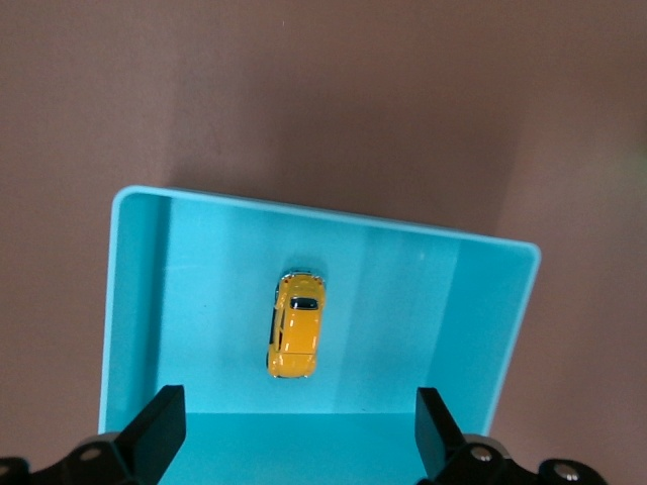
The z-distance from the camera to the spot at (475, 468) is 0.098 metres.
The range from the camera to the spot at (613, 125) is 0.420 metres.
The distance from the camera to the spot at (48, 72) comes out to 0.293 metres.
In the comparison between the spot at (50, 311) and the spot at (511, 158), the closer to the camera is the spot at (50, 311).
